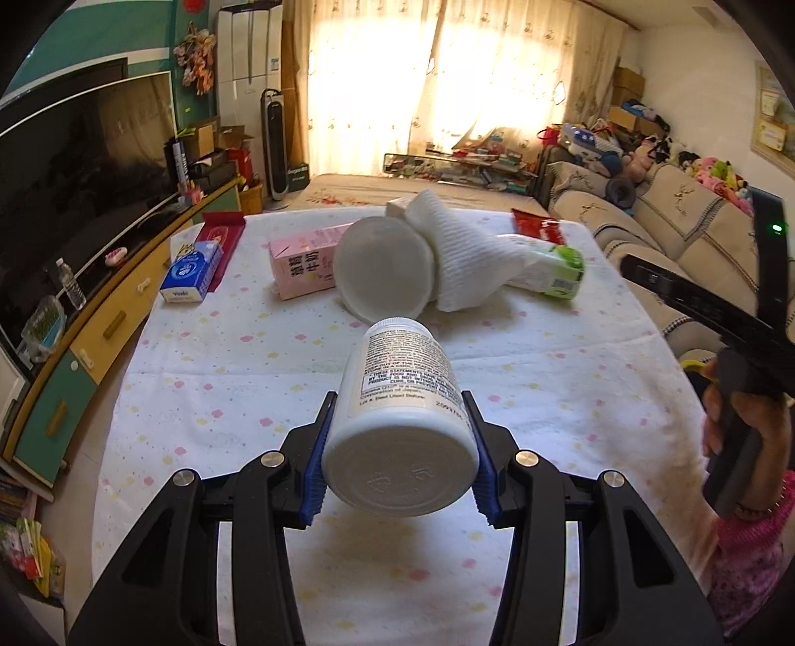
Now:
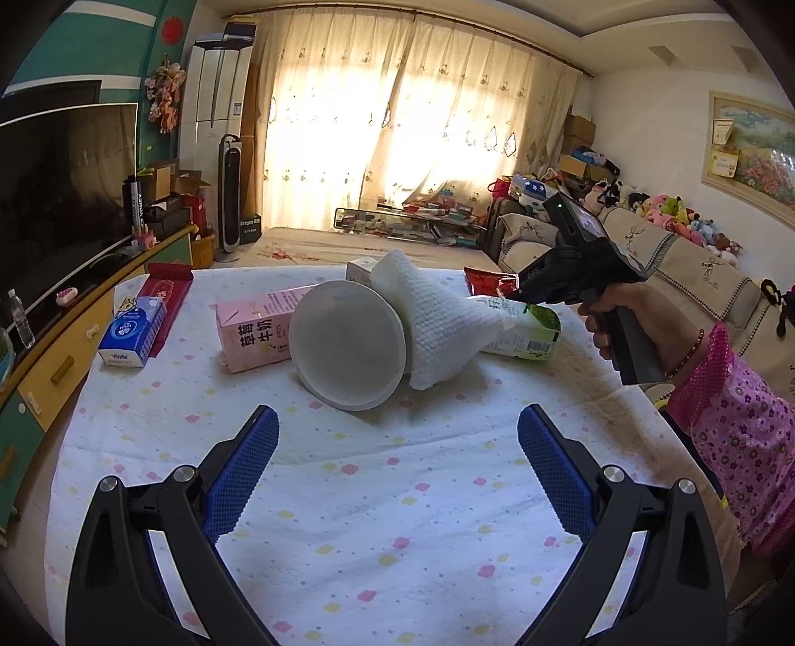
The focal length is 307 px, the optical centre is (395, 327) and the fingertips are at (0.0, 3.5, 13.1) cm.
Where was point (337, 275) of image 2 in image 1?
[377, 213]
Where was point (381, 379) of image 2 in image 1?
[412, 302]
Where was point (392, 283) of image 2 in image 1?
[423, 218]
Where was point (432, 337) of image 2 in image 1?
[457, 265]
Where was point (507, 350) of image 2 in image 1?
[533, 286]
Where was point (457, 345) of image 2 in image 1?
[480, 274]
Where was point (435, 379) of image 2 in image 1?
[459, 304]
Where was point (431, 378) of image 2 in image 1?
[455, 302]
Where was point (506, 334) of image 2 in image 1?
[530, 270]
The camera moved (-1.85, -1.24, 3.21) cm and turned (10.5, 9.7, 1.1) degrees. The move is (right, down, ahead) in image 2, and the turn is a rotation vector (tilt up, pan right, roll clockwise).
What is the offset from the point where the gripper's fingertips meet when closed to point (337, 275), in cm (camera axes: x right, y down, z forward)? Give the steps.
Same point in image 1: (377, 213)
Lens distortion: too large to triangulate
Estimated depth: about 35.9 cm
Right of the camera: about -7.0 cm
Down from the camera: about -6.3 cm
Offset = (right, down, depth) - fingertips = (-7.0, -6.3, 35.9) - (0.0, 3.5, 13.1) = (-7.0, -9.8, 22.8) cm
Would the fingertips close on that exact spot? no
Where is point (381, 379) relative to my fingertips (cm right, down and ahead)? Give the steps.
Same point in image 1: (412, 302)
Lens distortion: small
Corrected for the turn = (412, 302) rotated by (-10.5, -9.7, -1.1) degrees = (360, 359)
Parallax in x = 360 - 381 = -21 px
Pixels from centre = 360 - 395 = -35 px
Depth = (focal length * move right - pixels from centre * move ahead) / parallax = (307 * (-1.85) - (-35) * 3.21) / (-21) = (-567.95 - (-112.35)) / (-21) = -455.6 / (-21) = 21.7 cm
Right of the camera = (x - centre x) * depth / focal length = (381 - 395) * 21.7 / 307 = -1.0 cm
Down from the camera = (y - centre y) * depth / focal length = (379 - 327) * 21.7 / 307 = 3.7 cm
Offset = (right, down, depth) - fingertips = (-1.0, 3.7, 21.7) - (0.0, 3.5, 13.1) = (-1.0, 0.2, 8.6) cm
Would the fingertips close on that exact spot? no
